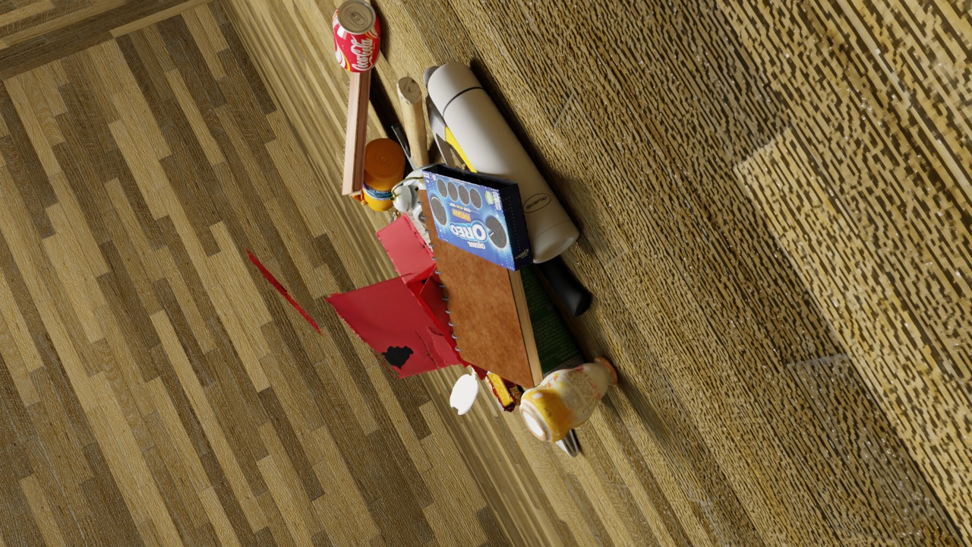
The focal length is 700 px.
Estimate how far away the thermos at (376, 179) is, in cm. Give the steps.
Edge pixels: (389, 138), (374, 210)
Actual span across the view ≈ 13.7 cm
Span in pixels = √((389 - 374)² + (210 - 138)²) = 74 px
Distance = focal length × actual span / span in pixels = 700 × 13.7 / 74 = 129.6 cm
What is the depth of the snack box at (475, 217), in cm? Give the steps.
Edge pixels: (419, 169), (531, 262)
Actual span across the view ≈ 14.5 cm
Span in pixels = √((531 - 419)² + (262 - 169)²) = 146 px
Distance = focal length × actual span / span in pixels = 700 × 14.5 / 146 = 69.5 cm
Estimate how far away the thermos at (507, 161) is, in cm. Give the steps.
Edge pixels: (433, 67), (561, 253)
Actual span across the view ≈ 22.5 cm
Span in pixels = √((561 - 433)² + (253 - 67)²) = 226 px
Distance = focal length × actual span / span in pixels = 700 × 22.5 / 226 = 69.7 cm
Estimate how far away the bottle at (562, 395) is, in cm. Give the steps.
Edge pixels: (527, 427), (612, 366)
Actual span across the view ≈ 11.3 cm
Span in pixels = √((612 - 527)² + (427 - 366)²) = 105 px
Distance = focal length × actual span / span in pixels = 700 × 11.3 / 105 = 75.3 cm
